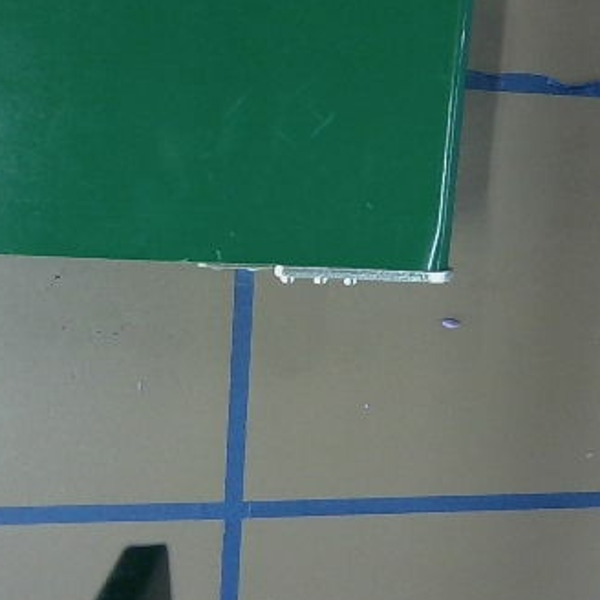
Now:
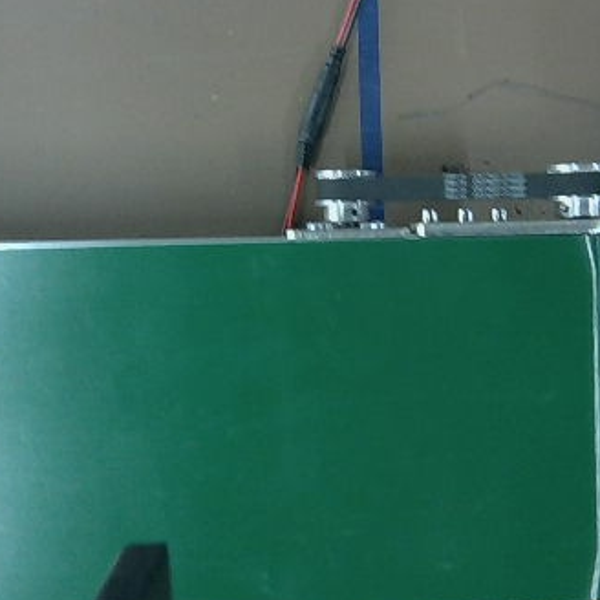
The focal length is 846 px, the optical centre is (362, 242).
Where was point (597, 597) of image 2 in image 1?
[432, 267]
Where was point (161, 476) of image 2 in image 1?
[28, 114]
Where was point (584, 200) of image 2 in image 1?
out of view
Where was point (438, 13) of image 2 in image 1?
out of view
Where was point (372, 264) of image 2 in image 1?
out of view
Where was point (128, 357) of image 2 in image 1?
out of view
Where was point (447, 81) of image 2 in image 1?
out of view
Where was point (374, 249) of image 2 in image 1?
out of view
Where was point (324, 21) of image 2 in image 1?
out of view
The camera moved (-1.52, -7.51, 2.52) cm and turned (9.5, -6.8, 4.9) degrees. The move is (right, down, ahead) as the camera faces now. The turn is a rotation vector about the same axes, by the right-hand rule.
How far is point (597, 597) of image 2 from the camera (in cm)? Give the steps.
In image 1: (432, 267)
Lens distortion: small
Without the rotation = (432, 267) rotated by (-9.5, 6.8, -4.9) degrees = (545, 400)
Shift in y = 400 − 597 = -197 px
Pixels from centre = 400 − 242 = 158 px
Depth = (focal length × move down − pixels from centre × move ahead) ÷ shift = (846 × (-7.51) − 158 × 2.52) ÷ (-197) = (-6353.46 − 398.16) ÷ (-197) = -6751.62 ÷ (-197) = 34.3 cm
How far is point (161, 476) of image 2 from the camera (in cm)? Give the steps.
In image 1: (28, 114)
Lens distortion: small
Without the rotation = (28, 114) rotated by (-9.5, 6.8, -4.9) degrees = (138, 281)
Shift in y = 281 − 476 = -195 px
Pixels from centre = 281 − 242 = 39 px
Depth = (focal length × move down − pixels from centre × move ahead) ÷ shift = (846 × (-7.51) − 39 × 2.52) ÷ (-195) = (-6353.46 − 98.28) ÷ (-195) = -6451.74 ÷ (-195) = 33.1 cm
